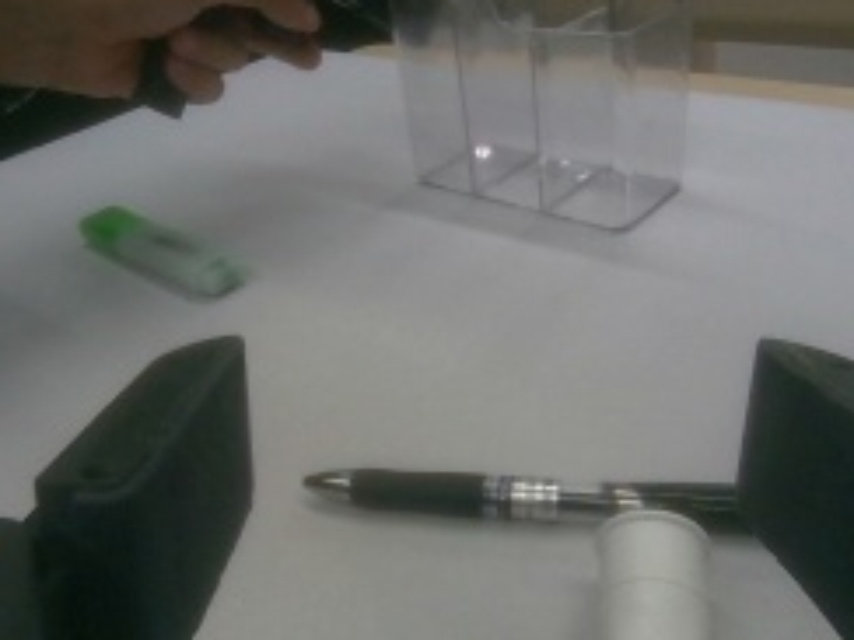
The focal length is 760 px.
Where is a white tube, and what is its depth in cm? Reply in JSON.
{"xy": [652, 540], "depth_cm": 17.0}
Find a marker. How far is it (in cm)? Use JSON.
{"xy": [145, 246], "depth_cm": 36.4}
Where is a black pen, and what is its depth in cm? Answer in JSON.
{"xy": [446, 494], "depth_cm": 21.5}
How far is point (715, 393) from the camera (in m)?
0.244
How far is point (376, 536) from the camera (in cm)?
21.5
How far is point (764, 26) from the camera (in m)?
1.628
